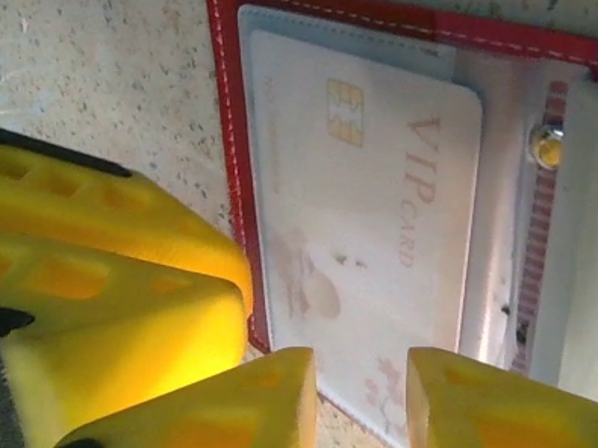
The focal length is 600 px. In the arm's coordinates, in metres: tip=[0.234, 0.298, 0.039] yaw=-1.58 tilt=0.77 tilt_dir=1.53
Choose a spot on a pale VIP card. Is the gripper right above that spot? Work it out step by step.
Pale VIP card: pixel (365, 144)
Going straight down, the gripper lands at: (460, 298)
Offset right in the picture ≈ -0.023 m
Offset up in the picture ≈ 0.025 m
Picture right, in the arm's axes = (cos(yaw), sin(yaw)) = (cos(-1.58), sin(-1.58)) = (-0.009, -1.000)
Picture up, in the arm's axes = (-sin(yaw), cos(yaw)) = (1.000, -0.009)
Move = offset right × picture right + offset up × picture up = -0.023 × (-0.009, -1.000) + 0.025 × (1.000, -0.009) = (0.025, 0.023) m
Goal = tip + move = (0.234, 0.298) + (0.025, 0.023) = (0.259, 0.321) m
Distance to move = √(0.025² + 0.023²) = 0.034 m
Lined up (within 0.02 m)? 0.034 ≥ 0.02, so no
